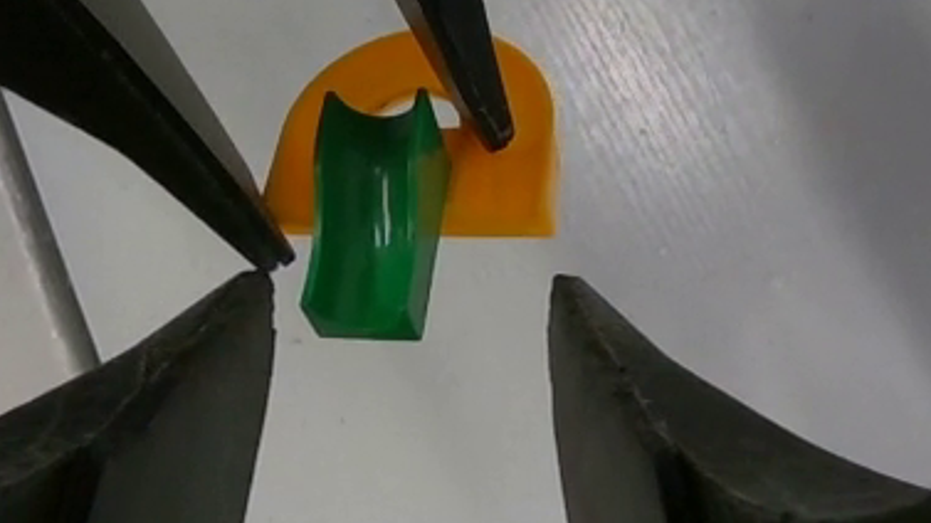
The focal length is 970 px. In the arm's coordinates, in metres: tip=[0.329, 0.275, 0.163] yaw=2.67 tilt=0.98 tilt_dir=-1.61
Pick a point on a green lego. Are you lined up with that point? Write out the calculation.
Green lego: at (376, 225)
Spot straight below the gripper: (407, 295)
Error right in the picture ≈ 0.003 m
Error up in the picture ≈ 0.012 m
Picture right, in the arm's axes = (cos(yaw), sin(yaw)) = (cos(2.67), sin(2.67)) = (-0.891, 0.454)
Picture up, in the arm's axes = (-sin(yaw), cos(yaw)) = (-0.454, -0.891)
Move = error right × picture right + error up × picture up = 0.003 × (-0.891, 0.454) + 0.012 × (-0.454, -0.891) = (-0.008, -0.009) m
Goal = tip + move = (0.329, 0.275) + (-0.008, -0.009) = (0.321, 0.266) m
Length of the move = √((-0.008)² + (-0.009)²) = 0.012 m
Lined up (within 0.02 m)? 0.012 < 0.02, so yes
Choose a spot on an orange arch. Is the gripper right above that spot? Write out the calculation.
Orange arch: at (509, 178)
Spot straight below the gripper: (407, 295)
Error right in the picture ≈ 0.010 m
Error up in the picture ≈ 0.018 m
Picture right, in the arm's axes = (cos(yaw), sin(yaw)) = (cos(2.67), sin(2.67)) = (-0.891, 0.454)
Picture up, in the arm's axes = (-sin(yaw), cos(yaw)) = (-0.454, -0.891)
Move = error right × picture right + error up × picture up = 0.010 × (-0.891, 0.454) + 0.018 × (-0.454, -0.891) = (-0.017, -0.011) m
Goal = tip + move = (0.329, 0.275) + (-0.017, -0.011) = (0.312, 0.264) m
Length of the move = √((-0.017)² + (-0.011)²) = 0.02025 m
Lined up (within 0.02 m)? 0.02025 ≥ 0.02, so no
